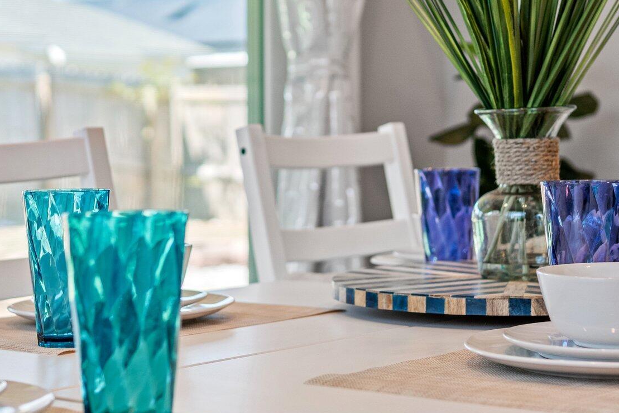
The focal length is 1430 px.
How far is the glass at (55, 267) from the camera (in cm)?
149.1
